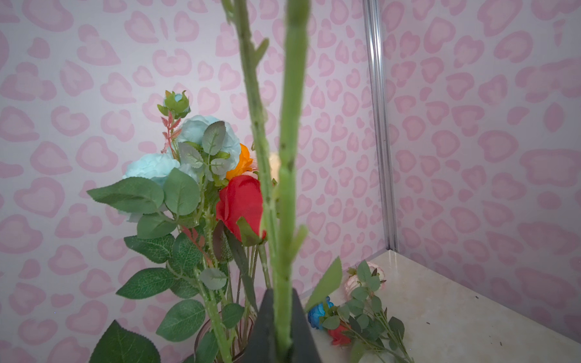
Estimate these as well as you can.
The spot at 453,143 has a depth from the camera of 61 centimeters.
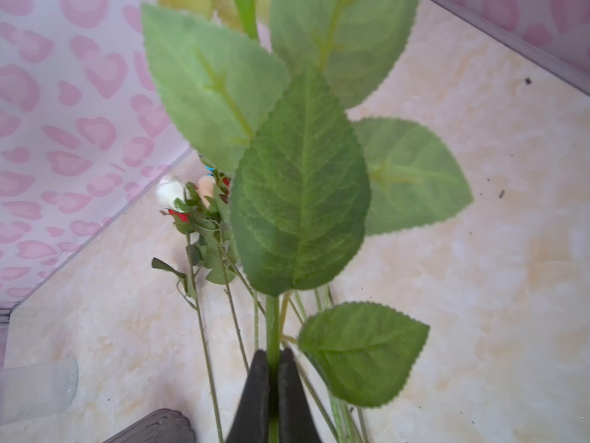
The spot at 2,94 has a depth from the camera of 31 centimeters.
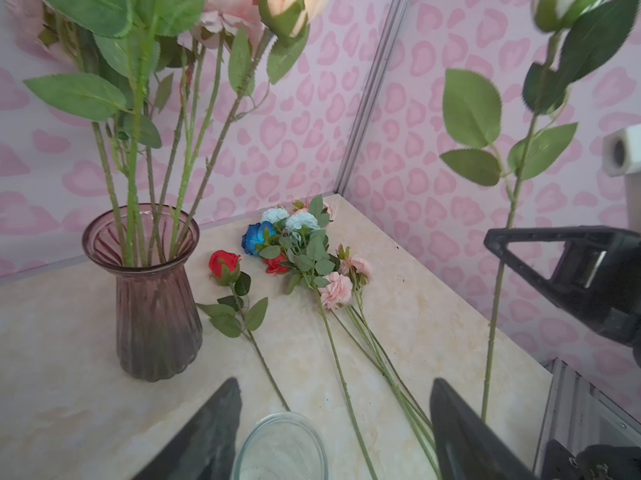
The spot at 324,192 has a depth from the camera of 91 centimeters.
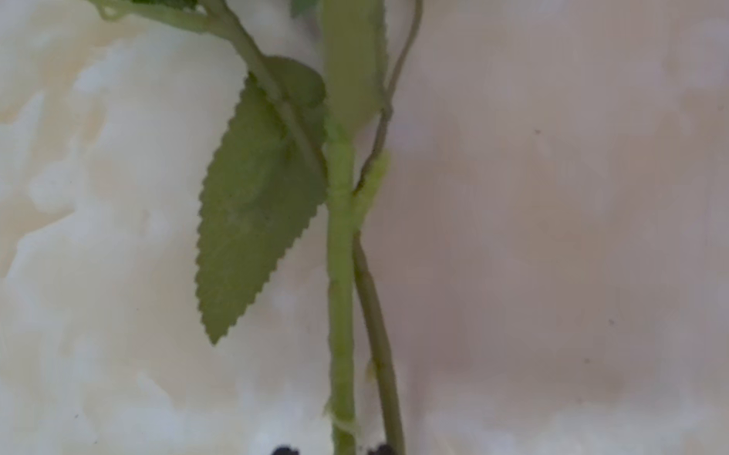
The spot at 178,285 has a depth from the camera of 12 centimeters.
